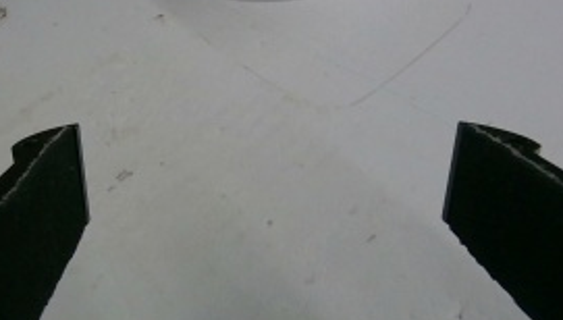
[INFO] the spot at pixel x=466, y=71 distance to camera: 25.2cm
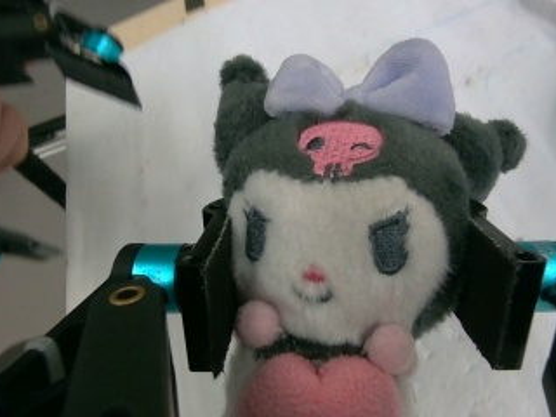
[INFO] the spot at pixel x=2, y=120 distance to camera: 21.5cm
